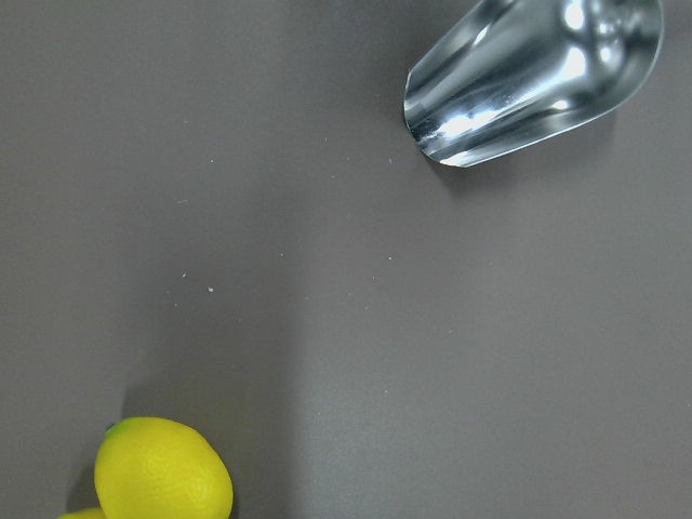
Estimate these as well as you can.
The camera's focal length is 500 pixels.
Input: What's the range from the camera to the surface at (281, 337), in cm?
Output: Approximately 32.8 centimeters.
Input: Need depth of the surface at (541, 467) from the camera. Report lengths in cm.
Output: Approximately 32.8 centimeters.
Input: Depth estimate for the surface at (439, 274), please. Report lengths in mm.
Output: Approximately 325 millimeters.
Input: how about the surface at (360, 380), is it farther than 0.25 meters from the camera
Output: Yes.
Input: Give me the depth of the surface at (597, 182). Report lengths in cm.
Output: Approximately 32.2 centimeters.
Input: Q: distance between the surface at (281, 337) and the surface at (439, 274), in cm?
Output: Approximately 11.1 centimeters.
